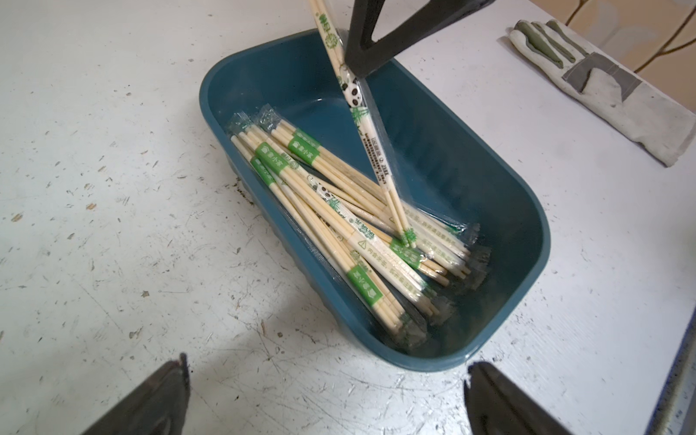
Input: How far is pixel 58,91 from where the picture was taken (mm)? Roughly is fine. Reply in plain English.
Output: Looking through the camera, pixel 58,91 is about 242 mm away.
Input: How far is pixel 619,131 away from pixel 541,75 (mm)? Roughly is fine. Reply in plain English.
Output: The vector from pixel 619,131 to pixel 541,75 has a length of 116 mm.
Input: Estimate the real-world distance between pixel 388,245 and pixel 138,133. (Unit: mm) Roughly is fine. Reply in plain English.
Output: The straight-line distance between pixel 388,245 and pixel 138,133 is 233 mm.
